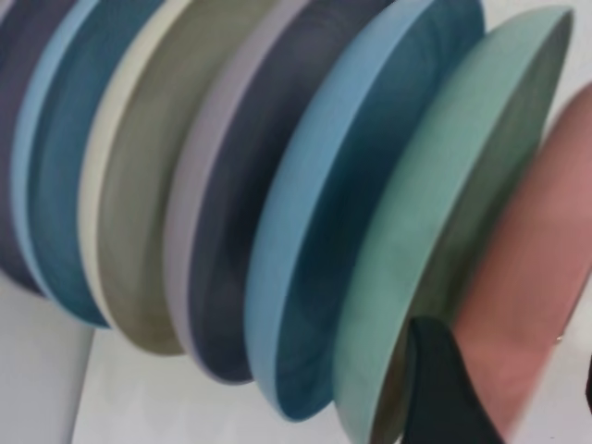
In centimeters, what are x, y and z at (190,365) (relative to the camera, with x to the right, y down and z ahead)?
(-8.2, 10.0, 41.4)

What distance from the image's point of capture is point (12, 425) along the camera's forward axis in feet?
1.414

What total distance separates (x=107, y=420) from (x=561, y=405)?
320mm

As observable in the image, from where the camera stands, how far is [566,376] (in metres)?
0.329

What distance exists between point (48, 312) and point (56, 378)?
0.055 metres

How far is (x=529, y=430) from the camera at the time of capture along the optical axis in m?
0.340

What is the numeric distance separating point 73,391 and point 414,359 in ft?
1.351

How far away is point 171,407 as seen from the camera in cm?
41.9

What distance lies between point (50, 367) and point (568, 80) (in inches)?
16.24

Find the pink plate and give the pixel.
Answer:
(536, 277)

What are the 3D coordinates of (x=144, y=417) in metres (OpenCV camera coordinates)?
(-0.118, 0.141, 0.427)

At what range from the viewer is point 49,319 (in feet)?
1.421

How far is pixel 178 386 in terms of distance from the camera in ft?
1.369

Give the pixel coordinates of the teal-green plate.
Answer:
(436, 231)

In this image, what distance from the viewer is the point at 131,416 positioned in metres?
0.431

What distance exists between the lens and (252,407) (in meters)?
0.398
